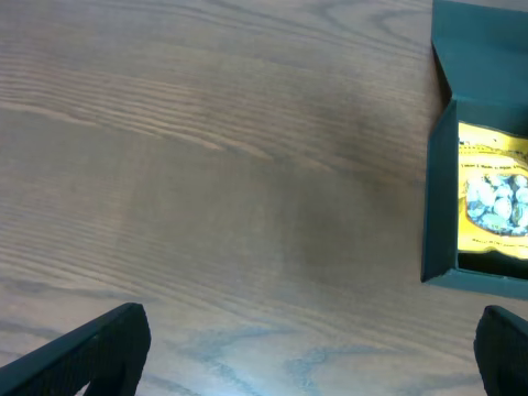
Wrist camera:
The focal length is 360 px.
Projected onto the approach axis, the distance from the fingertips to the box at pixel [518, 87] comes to 13.6 inches.
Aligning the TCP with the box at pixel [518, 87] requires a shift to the right.
